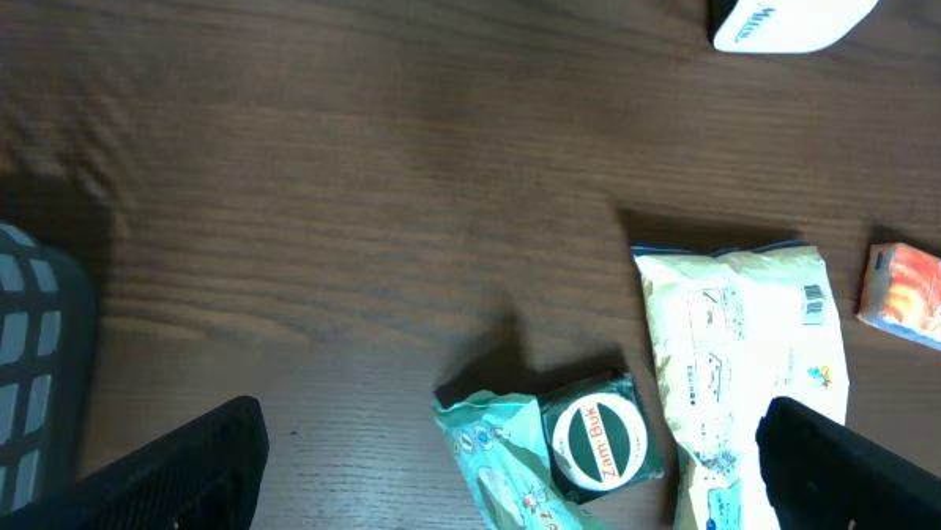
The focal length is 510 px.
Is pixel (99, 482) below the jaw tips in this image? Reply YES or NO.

YES

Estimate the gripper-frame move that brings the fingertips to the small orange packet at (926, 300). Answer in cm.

25.9 cm right, 9.6 cm down and 19.7 cm forward

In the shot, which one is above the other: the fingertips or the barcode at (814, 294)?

the barcode at (814, 294)

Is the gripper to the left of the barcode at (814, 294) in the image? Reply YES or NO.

YES

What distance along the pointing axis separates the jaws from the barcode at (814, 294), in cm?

approximately 18.2 cm

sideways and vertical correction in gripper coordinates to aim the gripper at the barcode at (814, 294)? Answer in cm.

17.7 cm right and 8.2 cm down

